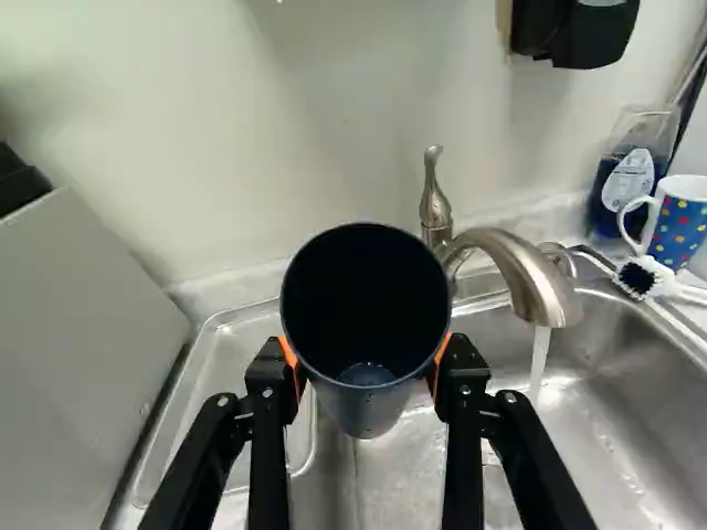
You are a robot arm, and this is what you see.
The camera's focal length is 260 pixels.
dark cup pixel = x=359, y=315
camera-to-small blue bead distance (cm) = No small blue bead visible
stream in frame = Yes
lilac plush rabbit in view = No
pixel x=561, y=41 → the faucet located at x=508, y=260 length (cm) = 28.1
